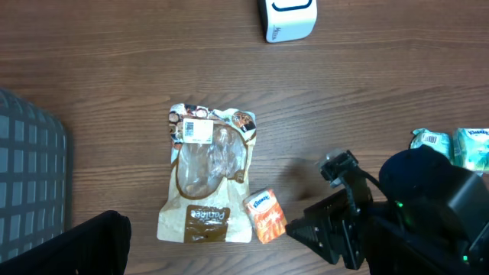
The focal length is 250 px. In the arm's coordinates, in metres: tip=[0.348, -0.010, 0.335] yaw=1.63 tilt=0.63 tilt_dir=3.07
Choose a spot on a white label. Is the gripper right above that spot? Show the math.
White label: at (197, 127)
Where the gripper would land: (227, 190)
Offset right in the picture ≈ -0.052 m
Offset up in the picture ≈ 0.101 m
Picture right, in the arm's axes = (cos(yaw), sin(yaw)) = (cos(1.63), sin(1.63)) = (-0.059, 0.998)
Picture up, in the arm's axes = (-sin(yaw), cos(yaw)) = (-0.998, -0.059)
Move = offset right * picture right + offset up * picture up = -0.052 * (-0.059, 0.998) + 0.101 * (-0.998, -0.059) = (-0.098, -0.058) m
New position = tip + move = (0.348, -0.010) + (-0.098, -0.058) = (0.250, -0.068) m
Distance to move = sqrt((-0.098)^2 + (-0.058)^2) = 0.114 m
Lined up (within 0.02 m)? 0.114 >= 0.02, so no
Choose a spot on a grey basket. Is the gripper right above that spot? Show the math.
Grey basket: at (34, 137)
Where the gripper would land: (227, 190)
Offset right in the picture ≈ -0.250 m
Offset up in the picture ≈ 0.066 m
Picture right, in the arm's axes = (cos(yaw), sin(yaw)) = (cos(1.63), sin(1.63)) = (-0.059, 0.998)
Picture up, in the arm's axes = (-sin(yaw), cos(yaw)) = (-0.998, -0.059)
Move = offset right * picture right + offset up * picture up = -0.250 * (-0.059, 0.998) + 0.066 * (-0.998, -0.059) = (-0.051, -0.253) m
New position = tip + move = (0.348, -0.010) + (-0.051, -0.253) = (0.297, -0.263) m
Distance to move = sqrt((-0.051)^2 + (-0.253)^2) = 0.258 m
Lined up (within 0.02 m)? 0.258 >= 0.02, so no
